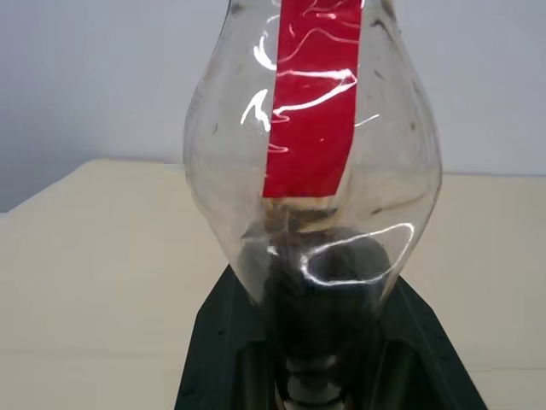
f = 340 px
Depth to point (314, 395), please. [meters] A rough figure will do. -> 0.07 meters
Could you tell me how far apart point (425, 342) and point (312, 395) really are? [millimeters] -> 24 millimeters
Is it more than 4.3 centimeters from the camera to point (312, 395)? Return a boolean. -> True
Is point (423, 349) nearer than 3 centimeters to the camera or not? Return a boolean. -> False
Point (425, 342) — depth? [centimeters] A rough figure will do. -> 6 centimeters
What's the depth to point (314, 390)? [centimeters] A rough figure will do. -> 7 centimeters
